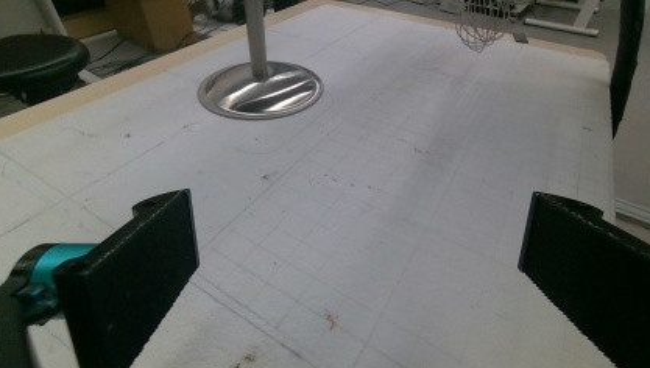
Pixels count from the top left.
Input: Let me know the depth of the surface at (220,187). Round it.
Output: ~0.28 meters
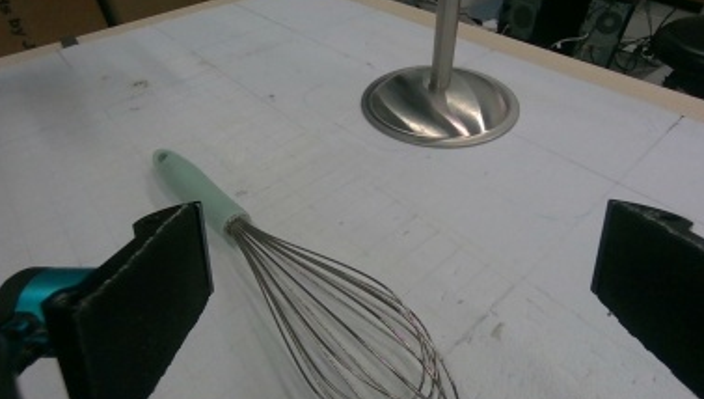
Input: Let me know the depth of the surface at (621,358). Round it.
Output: ~0.20 meters
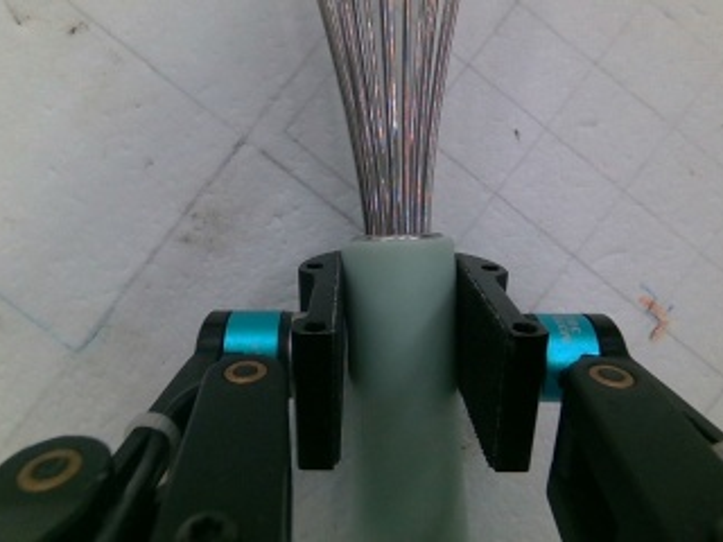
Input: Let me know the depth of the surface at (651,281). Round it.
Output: ~0.12 meters
